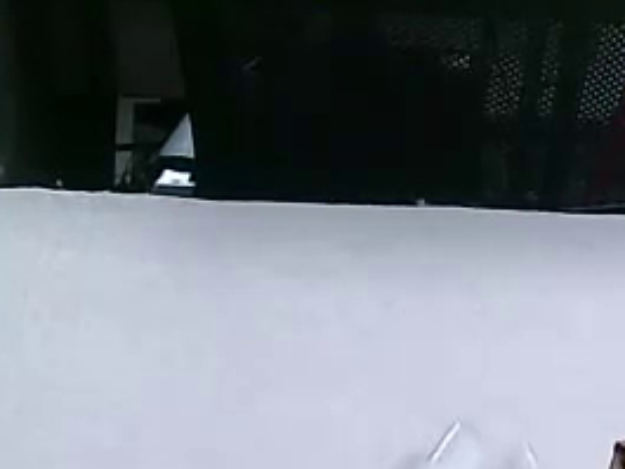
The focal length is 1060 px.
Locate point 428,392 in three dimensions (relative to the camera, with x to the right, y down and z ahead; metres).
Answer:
(0.041, 0.057, 0.379)

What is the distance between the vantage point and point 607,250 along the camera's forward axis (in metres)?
0.468

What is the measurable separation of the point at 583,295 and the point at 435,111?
0.925 ft

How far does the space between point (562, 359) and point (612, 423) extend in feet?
0.130

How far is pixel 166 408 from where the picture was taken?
377 millimetres

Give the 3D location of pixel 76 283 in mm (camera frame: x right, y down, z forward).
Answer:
(-95, 21, 450)

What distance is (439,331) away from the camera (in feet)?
1.354

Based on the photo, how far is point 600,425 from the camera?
0.359 metres

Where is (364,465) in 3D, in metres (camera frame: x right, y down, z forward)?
(0.017, 0.076, 0.348)

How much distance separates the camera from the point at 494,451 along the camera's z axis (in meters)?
0.349

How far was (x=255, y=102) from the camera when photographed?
69.7 centimetres

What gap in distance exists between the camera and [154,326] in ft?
1.385

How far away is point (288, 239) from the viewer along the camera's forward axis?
48.0 centimetres

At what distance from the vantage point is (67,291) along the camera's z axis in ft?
1.466

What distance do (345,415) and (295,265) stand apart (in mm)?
104
